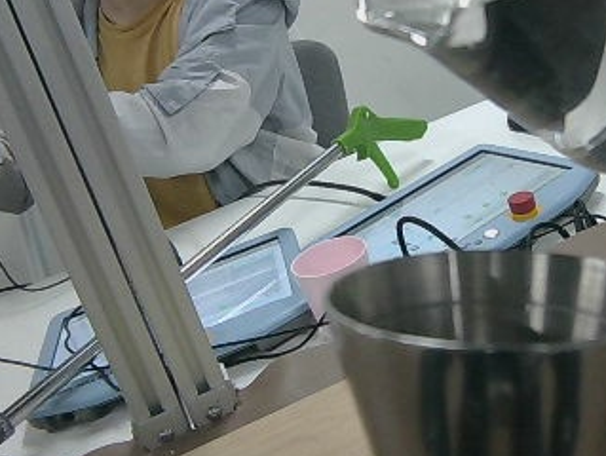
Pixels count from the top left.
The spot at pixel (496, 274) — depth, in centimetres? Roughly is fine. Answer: 21 cm
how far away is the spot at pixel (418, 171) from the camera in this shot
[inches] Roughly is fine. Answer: 47 in
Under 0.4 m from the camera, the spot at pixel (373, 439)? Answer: yes
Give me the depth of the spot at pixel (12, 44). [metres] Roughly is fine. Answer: 0.52 m
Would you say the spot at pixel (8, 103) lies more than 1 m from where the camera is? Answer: no
